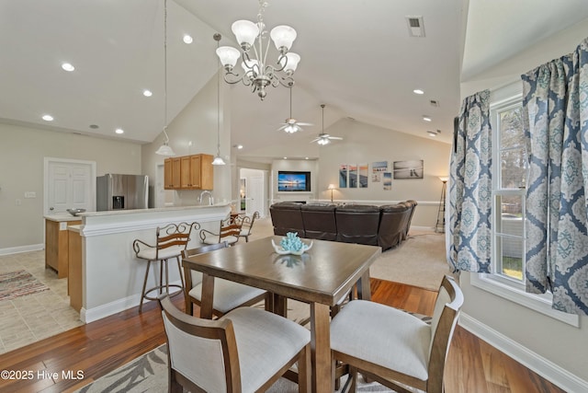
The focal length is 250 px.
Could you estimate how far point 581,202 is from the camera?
143cm

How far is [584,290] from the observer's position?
1.43 m

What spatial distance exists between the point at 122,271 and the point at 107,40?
3753mm

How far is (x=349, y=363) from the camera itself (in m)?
1.13

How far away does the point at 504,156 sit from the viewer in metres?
2.15

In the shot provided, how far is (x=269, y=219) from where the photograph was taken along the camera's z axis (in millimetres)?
10383

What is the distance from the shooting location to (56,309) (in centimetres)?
264

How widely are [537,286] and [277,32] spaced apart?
2.63 meters

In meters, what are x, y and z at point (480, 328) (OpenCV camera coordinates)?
(1.61, 1.13, 2.16)

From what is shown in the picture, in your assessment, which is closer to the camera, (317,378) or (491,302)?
(317,378)

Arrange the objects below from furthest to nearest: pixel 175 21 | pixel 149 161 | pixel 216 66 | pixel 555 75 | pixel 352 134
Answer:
pixel 352 134 → pixel 149 161 → pixel 216 66 → pixel 175 21 → pixel 555 75

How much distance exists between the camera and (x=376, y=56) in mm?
3160

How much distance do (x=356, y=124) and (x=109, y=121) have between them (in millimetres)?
7425

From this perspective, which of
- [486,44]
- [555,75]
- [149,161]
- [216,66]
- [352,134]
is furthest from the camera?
[352,134]

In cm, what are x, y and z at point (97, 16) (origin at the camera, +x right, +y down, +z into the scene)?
(-283, -260, 360)

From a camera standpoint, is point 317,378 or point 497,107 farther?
point 497,107

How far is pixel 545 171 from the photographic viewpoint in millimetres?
1618

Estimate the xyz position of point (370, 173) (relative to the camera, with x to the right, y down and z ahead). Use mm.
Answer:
(2747, -822, 8938)

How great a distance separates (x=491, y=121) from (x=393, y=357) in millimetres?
2178

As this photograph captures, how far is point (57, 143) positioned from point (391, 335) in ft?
24.6

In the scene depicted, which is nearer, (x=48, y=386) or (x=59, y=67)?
(x=48, y=386)

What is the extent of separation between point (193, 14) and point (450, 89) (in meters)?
4.06

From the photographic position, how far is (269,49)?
4500mm
